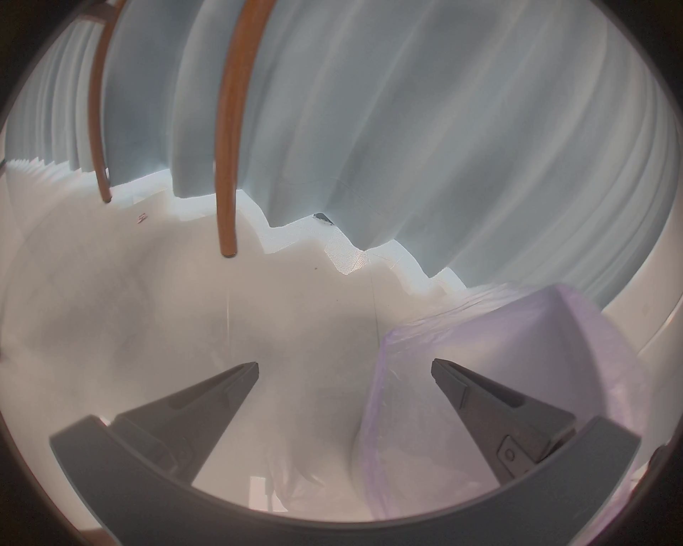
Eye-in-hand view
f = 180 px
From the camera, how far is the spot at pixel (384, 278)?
0.414 metres.
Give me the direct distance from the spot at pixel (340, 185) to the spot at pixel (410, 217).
0.178 metres.
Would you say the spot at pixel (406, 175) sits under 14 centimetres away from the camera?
No.
